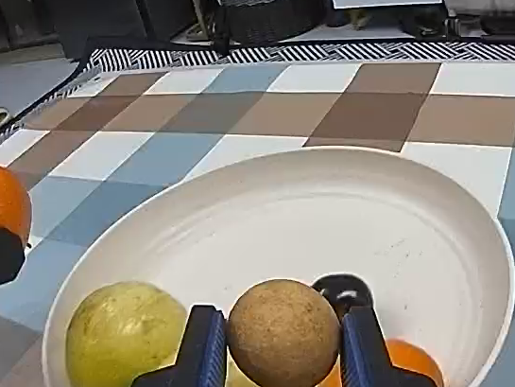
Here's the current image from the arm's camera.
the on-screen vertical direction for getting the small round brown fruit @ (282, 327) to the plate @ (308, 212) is up
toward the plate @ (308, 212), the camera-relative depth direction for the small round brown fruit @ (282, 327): farther
